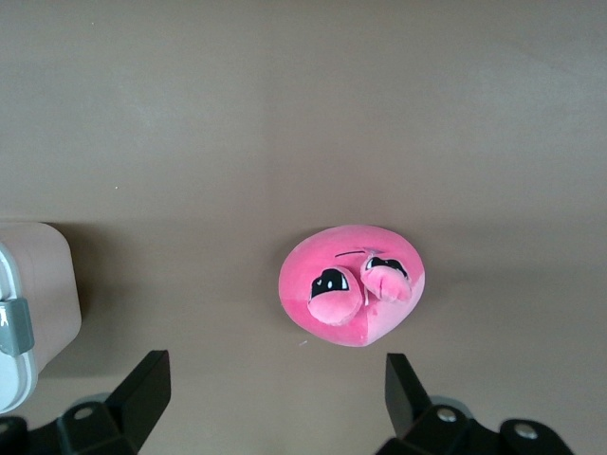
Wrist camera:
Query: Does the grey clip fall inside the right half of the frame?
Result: No
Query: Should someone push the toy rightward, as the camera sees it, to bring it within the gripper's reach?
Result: No
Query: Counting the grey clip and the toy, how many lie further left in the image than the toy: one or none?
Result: One
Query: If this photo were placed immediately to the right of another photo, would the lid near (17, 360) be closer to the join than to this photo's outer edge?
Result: Yes
